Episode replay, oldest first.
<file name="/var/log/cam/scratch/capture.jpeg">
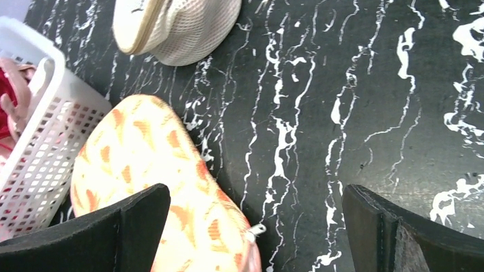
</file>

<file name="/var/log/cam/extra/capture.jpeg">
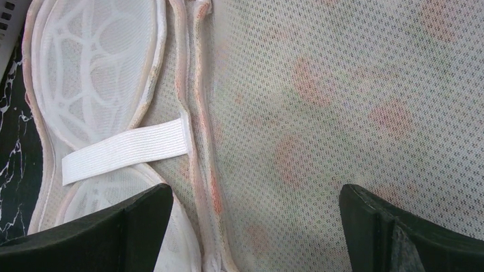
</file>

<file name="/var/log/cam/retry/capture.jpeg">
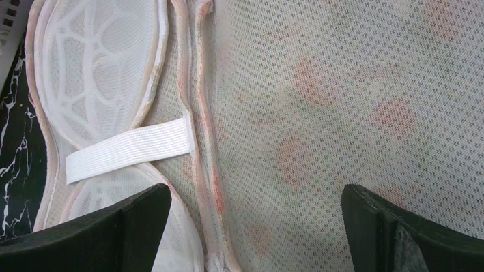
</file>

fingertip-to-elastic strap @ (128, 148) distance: 10 centimeters.
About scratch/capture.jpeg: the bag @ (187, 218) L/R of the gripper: Left.
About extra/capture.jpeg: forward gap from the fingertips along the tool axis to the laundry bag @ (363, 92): 4 centimeters.
